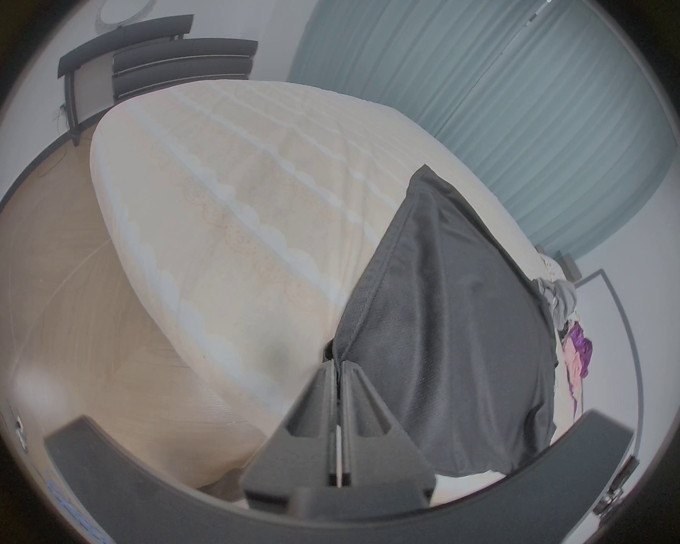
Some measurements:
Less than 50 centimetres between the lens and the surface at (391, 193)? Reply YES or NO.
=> YES
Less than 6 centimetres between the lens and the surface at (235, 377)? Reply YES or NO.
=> NO
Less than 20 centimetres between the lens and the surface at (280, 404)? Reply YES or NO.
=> YES
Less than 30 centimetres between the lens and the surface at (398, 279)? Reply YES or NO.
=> YES
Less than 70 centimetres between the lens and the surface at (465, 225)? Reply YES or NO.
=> YES
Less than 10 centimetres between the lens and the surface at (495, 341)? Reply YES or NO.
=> NO
